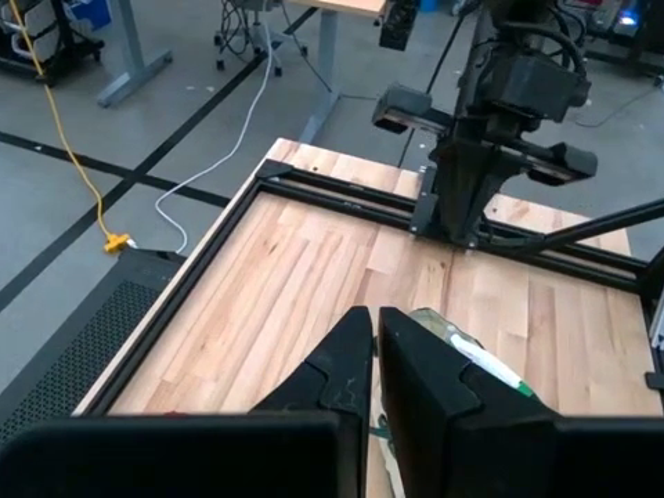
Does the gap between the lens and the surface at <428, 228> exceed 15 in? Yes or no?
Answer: Yes.
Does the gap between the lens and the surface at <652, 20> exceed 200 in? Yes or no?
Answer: No.
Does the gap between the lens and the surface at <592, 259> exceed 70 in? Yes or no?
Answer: No.
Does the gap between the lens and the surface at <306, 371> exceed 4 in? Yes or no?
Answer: No.
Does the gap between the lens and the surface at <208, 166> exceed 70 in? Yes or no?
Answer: Yes.
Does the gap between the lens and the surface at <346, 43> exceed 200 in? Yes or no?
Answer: No.
